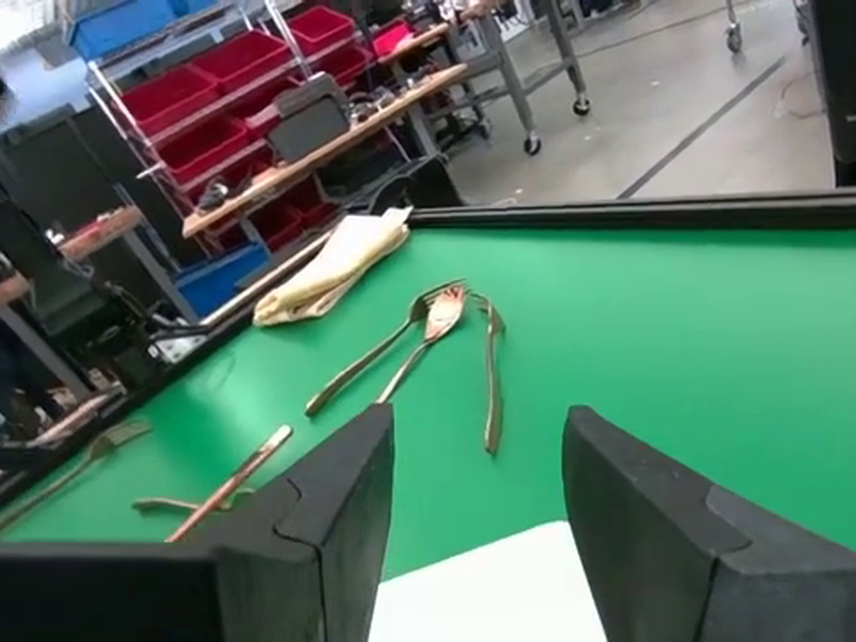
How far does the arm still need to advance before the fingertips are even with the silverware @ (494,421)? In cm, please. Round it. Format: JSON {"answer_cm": 20}
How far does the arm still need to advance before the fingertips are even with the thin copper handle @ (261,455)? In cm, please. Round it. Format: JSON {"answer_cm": 27}
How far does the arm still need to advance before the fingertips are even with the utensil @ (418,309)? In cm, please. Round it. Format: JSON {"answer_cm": 38}
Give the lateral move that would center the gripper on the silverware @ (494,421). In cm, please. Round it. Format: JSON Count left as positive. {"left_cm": -3}
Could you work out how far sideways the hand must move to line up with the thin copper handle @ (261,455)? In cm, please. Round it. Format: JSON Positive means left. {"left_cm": 13}
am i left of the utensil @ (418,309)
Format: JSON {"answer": false}
